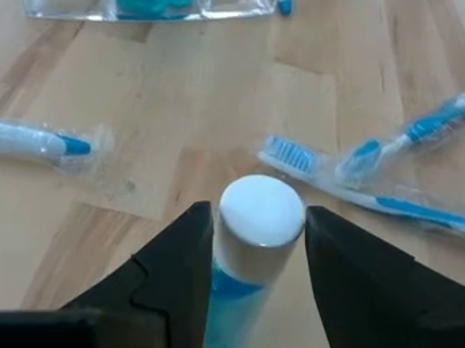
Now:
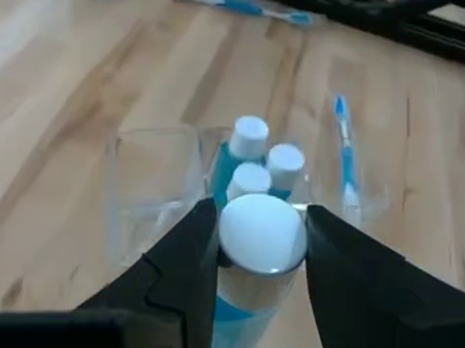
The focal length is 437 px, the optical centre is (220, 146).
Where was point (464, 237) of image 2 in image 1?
[395, 3]
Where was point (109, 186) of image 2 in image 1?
out of view
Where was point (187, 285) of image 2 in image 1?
on the gripper
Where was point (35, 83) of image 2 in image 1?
out of view
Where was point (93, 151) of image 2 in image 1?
out of view
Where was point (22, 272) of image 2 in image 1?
out of view
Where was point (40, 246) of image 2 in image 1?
out of view
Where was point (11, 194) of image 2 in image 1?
out of view
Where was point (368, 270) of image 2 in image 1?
on the gripper
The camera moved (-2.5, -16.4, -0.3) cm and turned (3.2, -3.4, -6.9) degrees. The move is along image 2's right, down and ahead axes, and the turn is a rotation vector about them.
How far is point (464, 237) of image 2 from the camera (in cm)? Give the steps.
Match in image 1: (395, 3)
Lens distortion: small
Corrected for the turn = (395, 3) rotated by (-3.2, 3.4, 6.9) degrees = (438, 50)
Shift in y = 50 − 237 = -187 px
Pixels from centre = 50 − 146 = -96 px
Depth = (focal length × move down − pixels from centre × move ahead) ÷ shift = (437 × (-16.4) − (-96) × (-0.3)) ÷ (-187) = (-7166.8 − 28.8) ÷ (-187) = -7195.6 ÷ (-187) = 38.5 cm
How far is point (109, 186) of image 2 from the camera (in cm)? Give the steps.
Match in image 1: out of view, so can't triangulate
Depth ≈ 34.5 cm
